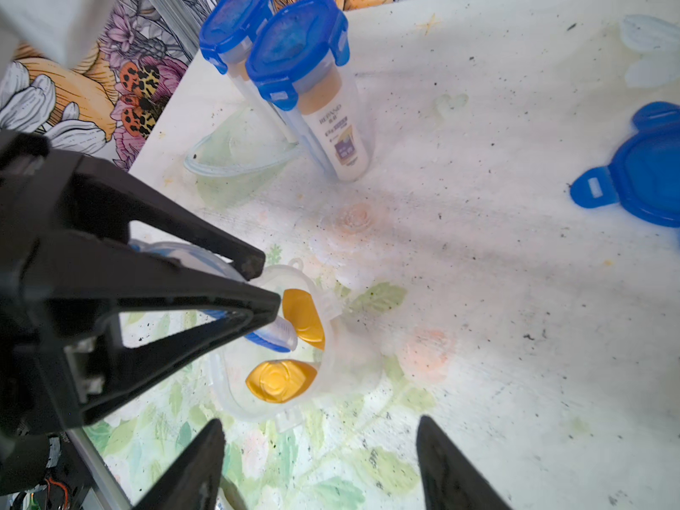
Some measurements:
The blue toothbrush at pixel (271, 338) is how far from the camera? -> Approximately 14.8 cm
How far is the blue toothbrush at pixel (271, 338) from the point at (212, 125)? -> Approximately 48.9 cm
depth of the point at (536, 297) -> Approximately 24.3 cm
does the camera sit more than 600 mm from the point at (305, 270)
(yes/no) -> No
